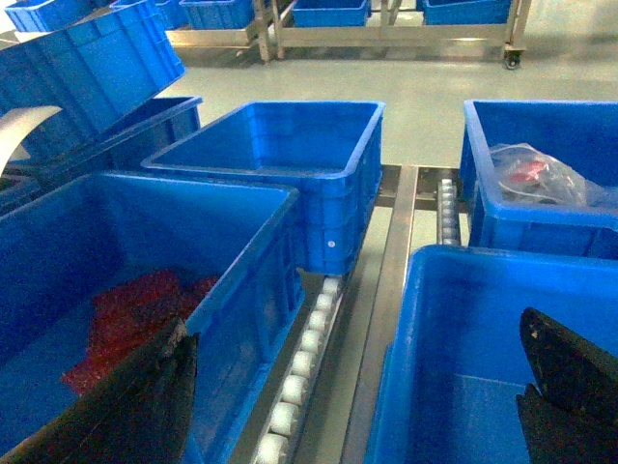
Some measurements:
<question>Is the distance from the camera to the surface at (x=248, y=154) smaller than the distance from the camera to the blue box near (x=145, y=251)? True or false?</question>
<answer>false</answer>
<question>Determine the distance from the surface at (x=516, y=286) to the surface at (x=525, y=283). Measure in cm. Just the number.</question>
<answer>0.8</answer>
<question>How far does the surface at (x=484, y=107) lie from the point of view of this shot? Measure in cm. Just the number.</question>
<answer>78.1</answer>
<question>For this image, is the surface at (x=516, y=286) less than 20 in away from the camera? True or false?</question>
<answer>true</answer>
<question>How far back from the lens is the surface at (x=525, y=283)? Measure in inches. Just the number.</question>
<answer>13.1</answer>
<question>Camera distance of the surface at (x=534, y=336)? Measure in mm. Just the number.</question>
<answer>91</answer>
